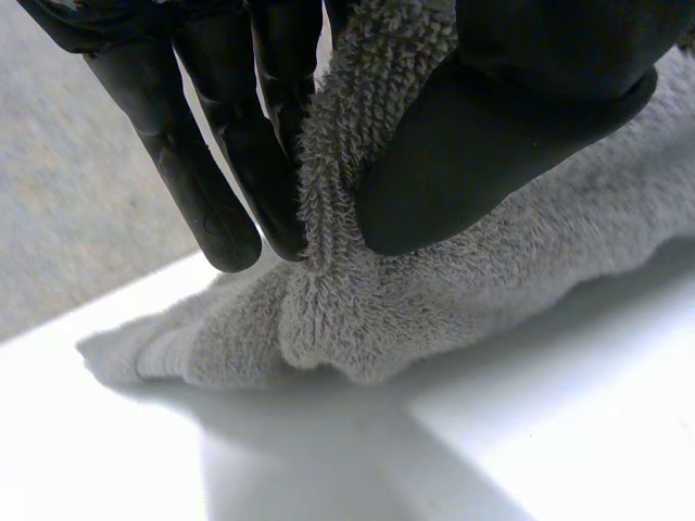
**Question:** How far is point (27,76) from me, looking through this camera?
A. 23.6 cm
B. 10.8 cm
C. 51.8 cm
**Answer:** C. 51.8 cm

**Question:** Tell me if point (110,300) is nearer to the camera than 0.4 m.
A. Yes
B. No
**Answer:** B. No

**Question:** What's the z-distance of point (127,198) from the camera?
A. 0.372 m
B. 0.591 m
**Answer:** B. 0.591 m

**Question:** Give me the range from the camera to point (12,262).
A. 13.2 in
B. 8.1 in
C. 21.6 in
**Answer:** C. 21.6 in

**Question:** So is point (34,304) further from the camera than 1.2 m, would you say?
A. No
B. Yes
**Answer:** A. No

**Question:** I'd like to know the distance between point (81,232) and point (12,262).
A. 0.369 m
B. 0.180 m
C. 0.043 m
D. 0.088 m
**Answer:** D. 0.088 m

